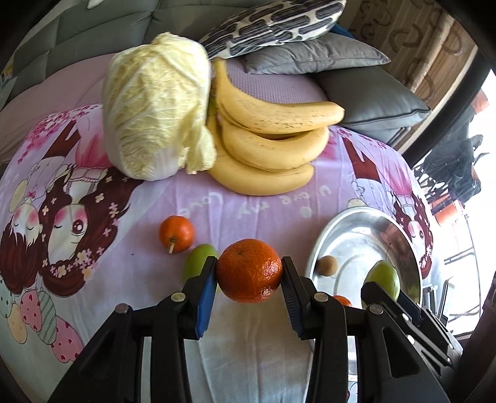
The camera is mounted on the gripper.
Would you say the steel bowl near <353, 222> is farther from the viewer than the pink printed cloth near <93, 263>, or closer to the viewer? -> farther
Please say whether the large orange tangerine near <250, 270> is too wide for gripper fingers that open to 2 centimeters. -> yep
To get the large orange tangerine near <250, 270> over to the brown longan, would it have to go right or left in the image? -> right
